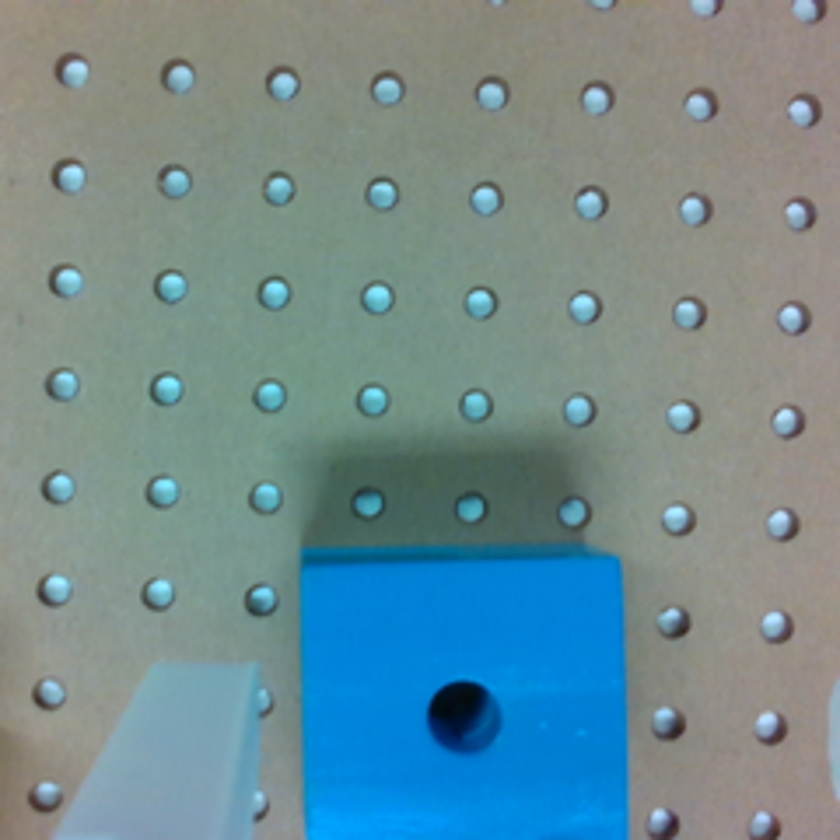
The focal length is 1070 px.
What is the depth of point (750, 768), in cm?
26.6
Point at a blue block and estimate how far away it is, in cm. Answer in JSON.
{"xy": [467, 670], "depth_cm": 23.3}
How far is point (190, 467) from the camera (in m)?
0.262
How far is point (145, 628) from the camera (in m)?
0.263
